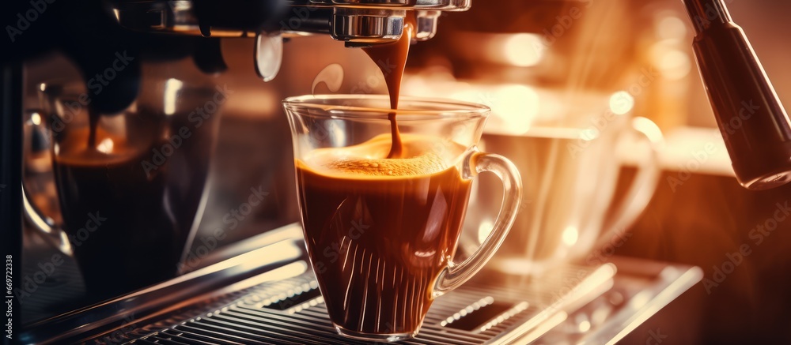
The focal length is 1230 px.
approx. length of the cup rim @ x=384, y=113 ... 8 cm
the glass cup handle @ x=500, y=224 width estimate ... 3 cm
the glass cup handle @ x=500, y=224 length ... 6 cm
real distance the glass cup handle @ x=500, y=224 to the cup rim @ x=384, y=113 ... 7 cm
